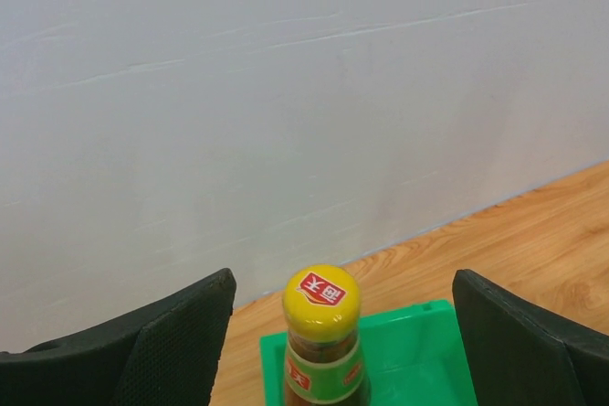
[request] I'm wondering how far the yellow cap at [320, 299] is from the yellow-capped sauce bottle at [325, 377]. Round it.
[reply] 4 centimetres.
